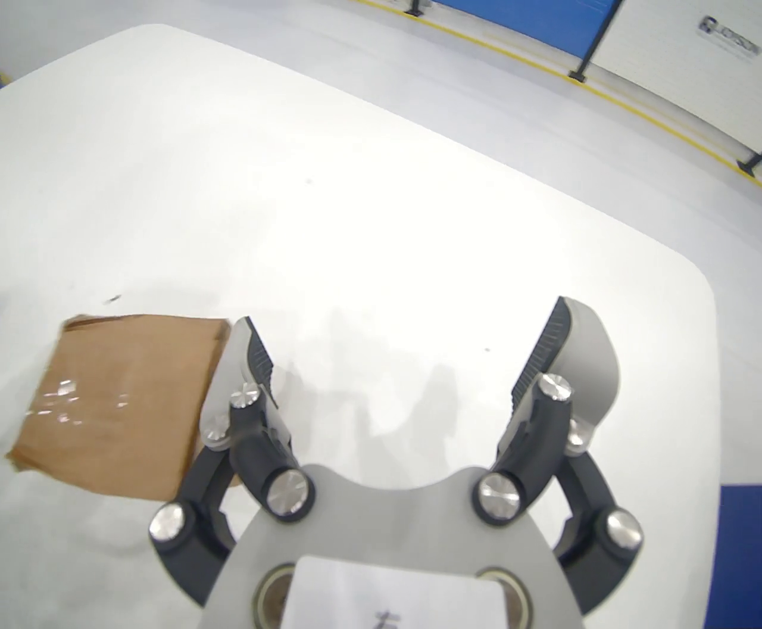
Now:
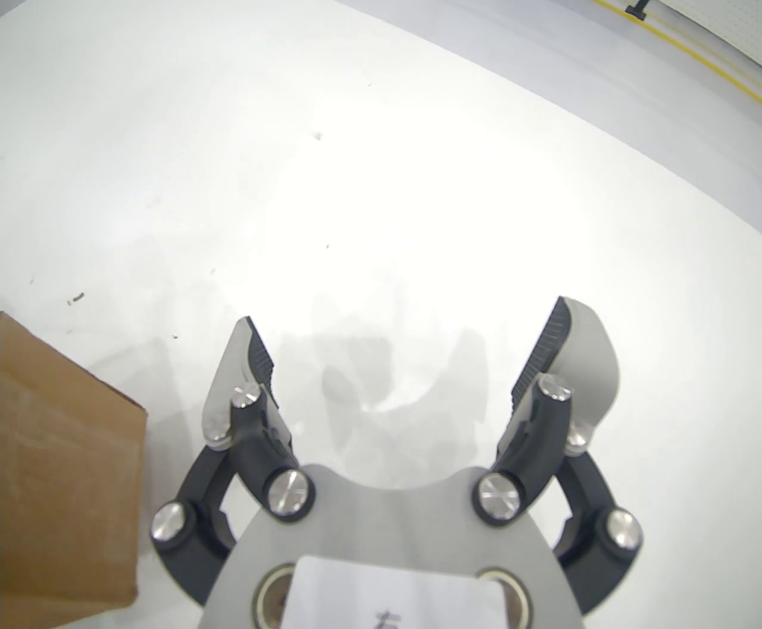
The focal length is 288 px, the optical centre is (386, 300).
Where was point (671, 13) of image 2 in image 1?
[608, 75]
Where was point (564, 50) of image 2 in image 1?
[515, 112]
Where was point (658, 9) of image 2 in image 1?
[596, 72]
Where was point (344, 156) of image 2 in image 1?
[328, 196]
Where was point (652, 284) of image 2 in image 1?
[565, 283]
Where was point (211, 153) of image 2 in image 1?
[224, 193]
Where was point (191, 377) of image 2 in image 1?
hidden
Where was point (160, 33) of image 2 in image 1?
[178, 100]
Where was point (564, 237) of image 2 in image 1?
[495, 252]
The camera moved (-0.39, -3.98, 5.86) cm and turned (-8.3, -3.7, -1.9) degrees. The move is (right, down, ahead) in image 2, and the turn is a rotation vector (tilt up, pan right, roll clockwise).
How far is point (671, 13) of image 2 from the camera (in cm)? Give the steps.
Same point in image 1: (608, 75)
Lens distortion: too large to triangulate
Depth ≈ 169.7 cm
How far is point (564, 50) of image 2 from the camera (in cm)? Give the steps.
Same point in image 1: (515, 112)
Lens distortion: too large to triangulate
Depth ≈ 152.0 cm
